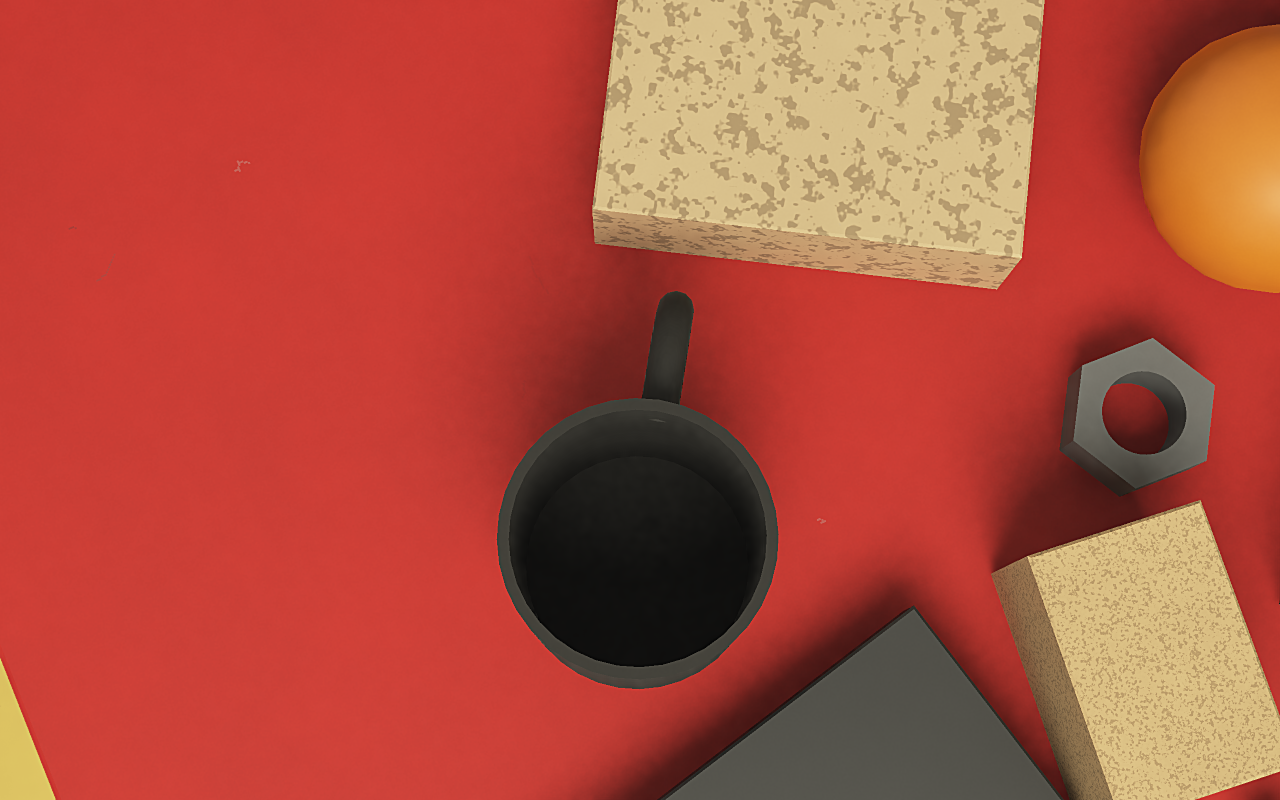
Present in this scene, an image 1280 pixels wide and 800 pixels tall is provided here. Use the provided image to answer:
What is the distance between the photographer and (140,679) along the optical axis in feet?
2.004

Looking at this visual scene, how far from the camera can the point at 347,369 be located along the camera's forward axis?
2.054 feet

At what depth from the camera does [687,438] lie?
0.562 meters

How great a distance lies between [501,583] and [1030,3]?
22.7cm

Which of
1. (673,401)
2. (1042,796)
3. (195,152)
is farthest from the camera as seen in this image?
(195,152)

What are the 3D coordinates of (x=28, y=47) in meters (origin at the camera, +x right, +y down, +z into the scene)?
(-0.187, -0.108, 0.642)

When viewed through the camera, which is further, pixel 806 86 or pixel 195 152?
pixel 195 152

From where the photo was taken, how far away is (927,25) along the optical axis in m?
0.600

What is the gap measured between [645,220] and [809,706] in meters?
0.145

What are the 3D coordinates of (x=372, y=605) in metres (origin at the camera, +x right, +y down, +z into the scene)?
(-0.078, 0.060, 0.615)

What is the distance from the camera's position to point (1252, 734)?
55.1cm

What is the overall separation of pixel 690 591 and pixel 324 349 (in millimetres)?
131

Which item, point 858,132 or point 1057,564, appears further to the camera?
point 858,132

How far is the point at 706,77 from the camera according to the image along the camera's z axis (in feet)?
1.958

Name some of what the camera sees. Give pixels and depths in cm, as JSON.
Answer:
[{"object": "nut", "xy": [1174, 394], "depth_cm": 61.1}]

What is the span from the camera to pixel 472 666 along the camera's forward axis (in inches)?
24.09

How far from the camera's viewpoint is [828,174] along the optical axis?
0.592 metres

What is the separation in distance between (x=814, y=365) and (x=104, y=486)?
0.700ft
